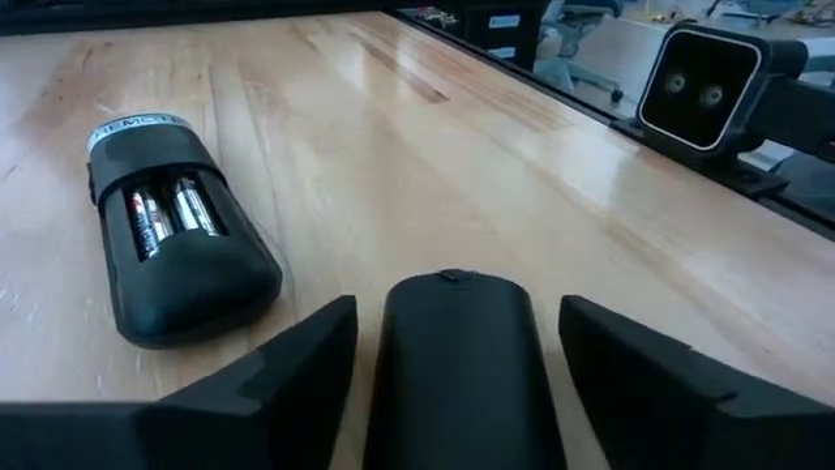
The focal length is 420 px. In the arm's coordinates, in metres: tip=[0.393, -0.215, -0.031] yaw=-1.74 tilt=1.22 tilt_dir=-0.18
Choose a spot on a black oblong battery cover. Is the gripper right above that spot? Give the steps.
Black oblong battery cover: pixel (455, 359)
Where the gripper would land: (460, 312)
Error right in the image ≈ -0.003 m
Error up in the image ≈ -0.022 m
Image right, in the arm's axes = (cos(yaw), sin(yaw)) = (cos(-1.74), sin(-1.74)) = (-0.168, -0.986)
Image up, in the arm's axes = (-sin(yaw), cos(yaw)) = (0.986, -0.168)
Move = error right × image right + error up × image up = -0.003 × (-0.168, -0.986) + (-0.022) × (0.986, -0.168) = (-0.021, 0.007) m
Target = tip + move = (0.393, -0.215) + (-0.021, 0.007) = (0.372, -0.208) m
Distance to move = √((-0.021)² + 0.007²) = 0.022 m
Lined up (within 0.02 m)? 0.022 ≥ 0.02, so no
